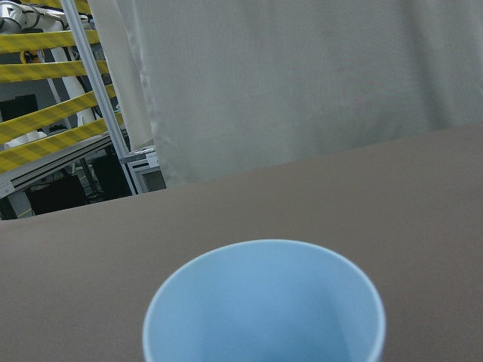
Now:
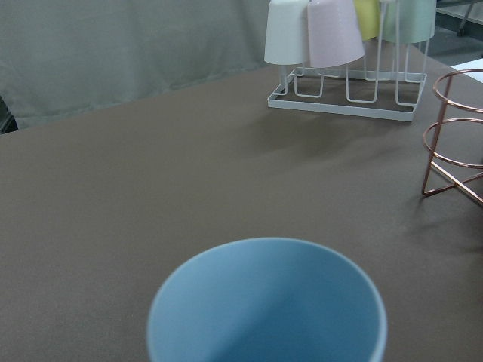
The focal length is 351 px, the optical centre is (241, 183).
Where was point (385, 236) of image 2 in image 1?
out of view
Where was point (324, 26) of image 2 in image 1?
out of view
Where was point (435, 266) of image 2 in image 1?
out of view
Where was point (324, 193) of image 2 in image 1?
out of view
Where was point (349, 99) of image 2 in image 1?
out of view
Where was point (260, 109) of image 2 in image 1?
out of view
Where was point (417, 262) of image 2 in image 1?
out of view
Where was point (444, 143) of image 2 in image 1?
out of view
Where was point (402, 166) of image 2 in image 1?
out of view
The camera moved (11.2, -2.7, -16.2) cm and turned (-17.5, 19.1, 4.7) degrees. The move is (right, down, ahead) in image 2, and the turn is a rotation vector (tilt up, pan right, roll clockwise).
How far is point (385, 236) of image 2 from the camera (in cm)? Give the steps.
Same point in image 1: out of view, so can't triangulate
Depth ≈ 32.4 cm
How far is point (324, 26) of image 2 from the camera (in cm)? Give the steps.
Same point in image 1: out of view, so can't triangulate
Depth ≈ 45.2 cm
